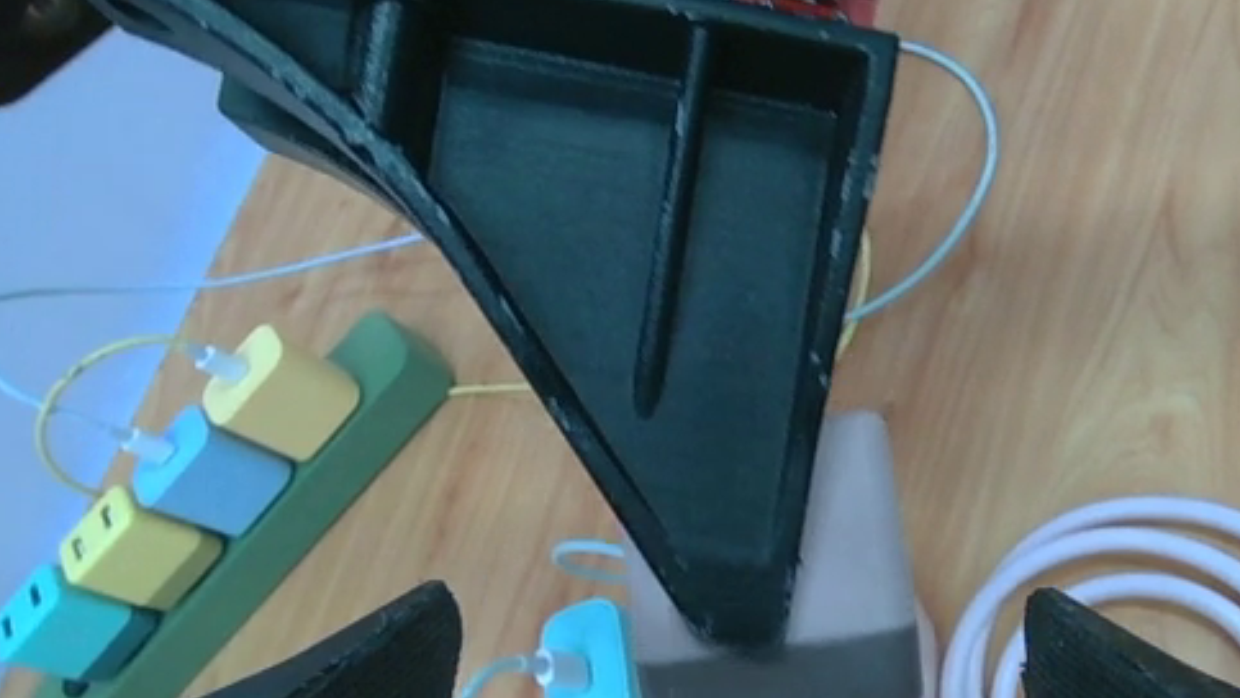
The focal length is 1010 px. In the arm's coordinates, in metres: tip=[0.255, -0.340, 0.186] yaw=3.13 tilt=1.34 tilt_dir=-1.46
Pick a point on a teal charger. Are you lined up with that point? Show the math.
Teal charger: at (57, 629)
Going straight down, the gripper lands at: (738, 627)
Gap right in the image: about -0.363 m
Gap up in the image: about 0.076 m
Image right, in the arm's axes = (cos(yaw), sin(yaw)) = (cos(3.13), sin(3.13)) = (-1.000, 0.012)
Image up, in the arm's axes = (-sin(yaw), cos(yaw)) = (-0.012, -1.000)
Move = gap right * image right + gap up * image up = -0.363 * (-1.000, 0.012) + 0.076 * (-0.012, -1.000) = (0.362, -0.080) m
Goal = tip + move = (0.255, -0.340) + (0.362, -0.080) = (0.617, -0.420) m
Length of the move = sqrt(0.362^2 + (-0.080)^2) = 0.371 m
Lined up (within 0.02 m)? 0.371 >= 0.02, so no
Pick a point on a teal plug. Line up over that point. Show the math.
Teal plug: at (584, 668)
Going straight down, the gripper lands at: (738, 627)
Gap right in the image: about -0.098 m
Gap up in the image: about 0.029 m, after correcting for the viewing angle (in raw pixels, the point is below the landing spot)
Image right, in the arm's axes = (cos(yaw), sin(yaw)) = (cos(3.13), sin(3.13)) = (-1.000, 0.012)
Image up, in the arm's axes = (-sin(yaw), cos(yaw)) = (-0.012, -1.000)
Move = gap right * image right + gap up * image up = -0.098 * (-1.000, 0.012) + 0.029 * (-0.012, -1.000) = (0.098, -0.030) m
Goal = tip + move = (0.255, -0.340) + (0.098, -0.030) = (0.353, -0.370) m
Length of the move = sqrt(0.098^2 + (-0.030)^2) = 0.102 m
Already lined up (within 0.02 m)? 0.102 >= 0.02, so no
